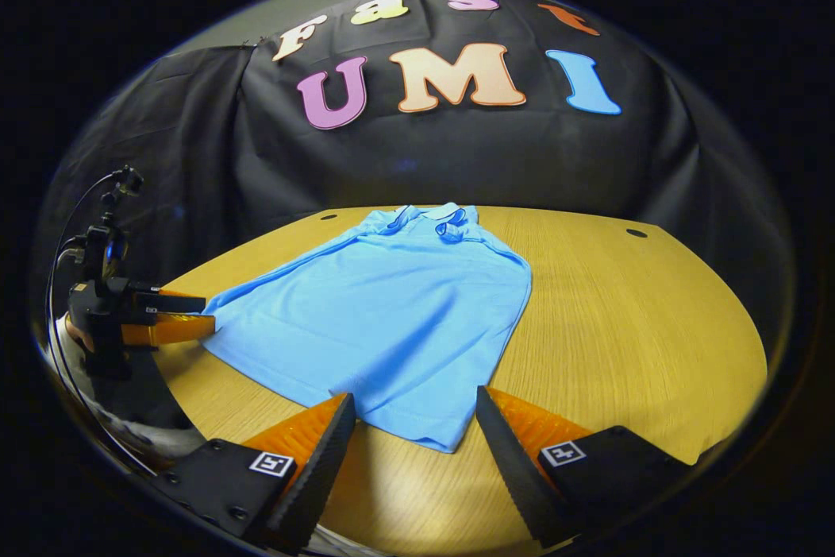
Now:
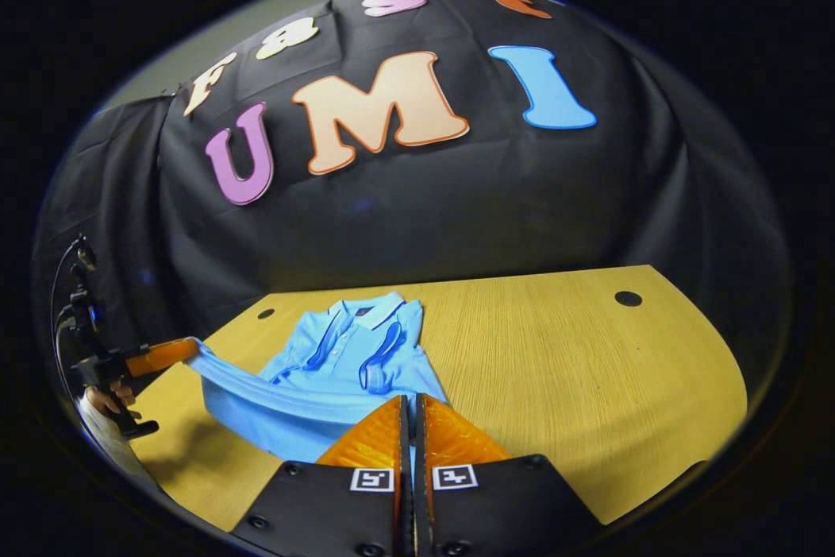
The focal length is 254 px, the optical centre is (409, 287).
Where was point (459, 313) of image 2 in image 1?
[504, 220]
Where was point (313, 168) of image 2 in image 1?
[403, 107]
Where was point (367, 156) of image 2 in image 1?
[446, 106]
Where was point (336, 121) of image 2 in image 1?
[425, 78]
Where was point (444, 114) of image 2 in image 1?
[509, 88]
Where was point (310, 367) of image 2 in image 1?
[387, 232]
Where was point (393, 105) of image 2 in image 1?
[471, 76]
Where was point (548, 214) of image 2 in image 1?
[577, 170]
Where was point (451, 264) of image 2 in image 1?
[498, 195]
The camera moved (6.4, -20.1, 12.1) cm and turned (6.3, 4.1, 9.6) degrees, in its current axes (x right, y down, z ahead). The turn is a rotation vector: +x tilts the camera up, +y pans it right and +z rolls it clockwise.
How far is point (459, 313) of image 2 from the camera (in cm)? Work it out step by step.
Same point in image 1: (504, 220)
Lens distortion: too large to triangulate
Estimated depth ~ 45.9 cm
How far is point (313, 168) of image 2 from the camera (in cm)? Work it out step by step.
Same point in image 1: (403, 107)
Lens distortion: too large to triangulate
Estimated depth ~ 50.9 cm
